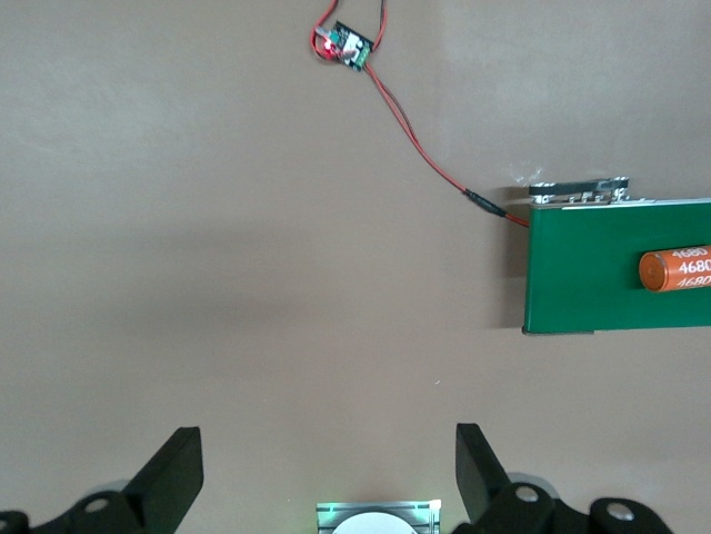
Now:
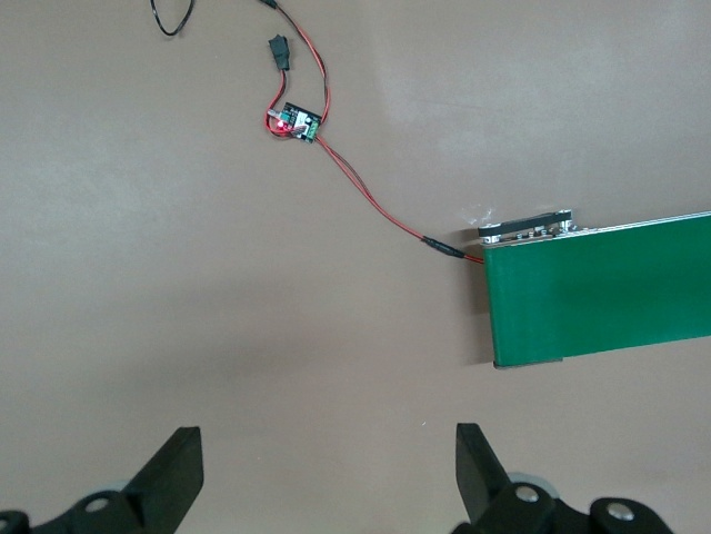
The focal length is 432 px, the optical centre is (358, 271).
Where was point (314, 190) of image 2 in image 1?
[356, 125]
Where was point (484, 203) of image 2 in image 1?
[535, 160]
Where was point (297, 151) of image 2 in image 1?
[342, 79]
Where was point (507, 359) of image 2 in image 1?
[536, 327]
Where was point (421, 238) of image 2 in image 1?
[463, 191]
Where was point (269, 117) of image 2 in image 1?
[316, 35]
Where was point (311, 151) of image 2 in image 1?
[358, 81]
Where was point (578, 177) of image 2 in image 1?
[638, 144]
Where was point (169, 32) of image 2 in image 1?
out of view
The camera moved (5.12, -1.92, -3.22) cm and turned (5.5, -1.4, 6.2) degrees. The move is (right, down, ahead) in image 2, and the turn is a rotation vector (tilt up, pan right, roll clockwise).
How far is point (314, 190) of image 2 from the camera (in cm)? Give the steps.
Same point in image 1: (356, 125)
Lens distortion: small
Without the rotation = (356, 125) rotated by (-5.5, 1.4, -6.2) degrees = (353, 170)
Parallax in x = 353 − 314 = 39 px
Pixels from centre = 353 − 358 = -5 px
Depth = (focal length × move right − pixels from centre × move ahead) ÷ parallax = (432 × 5.12 − (-5) × (-3.22)) ÷ 39 = (2211.84 − 16.1) ÷ 39 = 2195.74 ÷ 39 = 56.3 cm
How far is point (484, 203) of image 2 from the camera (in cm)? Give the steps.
Same point in image 1: (535, 160)
Lens distortion: small
Without the rotation = (535, 160) rotated by (-5.5, 1.4, -6.2) degrees = (533, 184)
Parallax in x = 533 − 484 = 49 px
Pixels from centre = 533 − 358 = 175 px
Depth = (focal length × move right − pixels from centre × move ahead) ÷ parallax = (432 × 5.12 − 175 × (-3.22)) ÷ 49 = (2211.84 − (-563.5)) ÷ 49 = 2775.34 ÷ 49 = 56.6 cm
